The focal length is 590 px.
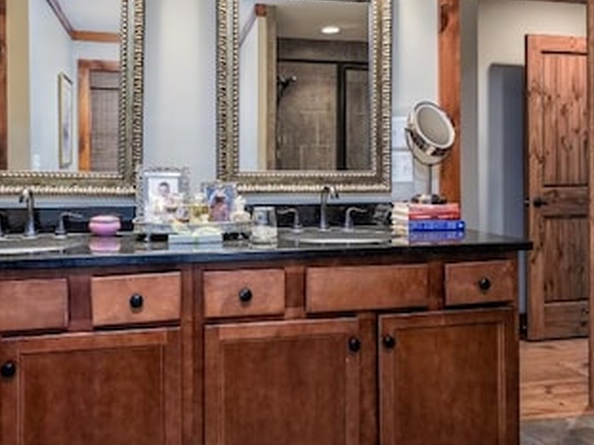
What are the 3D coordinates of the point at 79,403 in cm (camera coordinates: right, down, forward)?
(-60, 49, 166)

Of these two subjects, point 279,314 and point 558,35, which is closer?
point 279,314

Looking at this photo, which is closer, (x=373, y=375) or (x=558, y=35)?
(x=373, y=375)

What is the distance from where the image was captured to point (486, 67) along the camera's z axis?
3.94 metres

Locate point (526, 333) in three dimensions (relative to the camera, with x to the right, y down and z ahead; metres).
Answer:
(1.50, 0.71, 4.05)

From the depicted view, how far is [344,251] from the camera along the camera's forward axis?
6.03 ft

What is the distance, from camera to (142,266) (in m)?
1.67

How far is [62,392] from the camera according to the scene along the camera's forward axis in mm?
1640

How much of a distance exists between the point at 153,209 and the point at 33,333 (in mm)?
619

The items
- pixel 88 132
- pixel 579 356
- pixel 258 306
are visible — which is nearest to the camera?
pixel 258 306

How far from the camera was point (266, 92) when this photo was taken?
2.32 m

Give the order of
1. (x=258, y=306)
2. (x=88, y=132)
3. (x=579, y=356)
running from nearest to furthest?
(x=258, y=306) < (x=88, y=132) < (x=579, y=356)

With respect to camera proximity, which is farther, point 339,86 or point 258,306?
point 339,86

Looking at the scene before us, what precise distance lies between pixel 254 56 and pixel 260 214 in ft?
2.22

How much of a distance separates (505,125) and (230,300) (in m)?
2.90

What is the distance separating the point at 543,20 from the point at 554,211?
130 cm

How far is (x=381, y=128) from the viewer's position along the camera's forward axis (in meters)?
2.46

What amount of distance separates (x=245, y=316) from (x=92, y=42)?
119cm

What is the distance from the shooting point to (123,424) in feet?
5.57

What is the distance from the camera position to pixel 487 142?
3.99 metres

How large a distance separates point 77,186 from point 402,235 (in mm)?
1204

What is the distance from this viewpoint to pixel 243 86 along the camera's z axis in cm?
230

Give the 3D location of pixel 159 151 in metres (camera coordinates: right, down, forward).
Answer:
(-0.53, -0.28, 2.25)
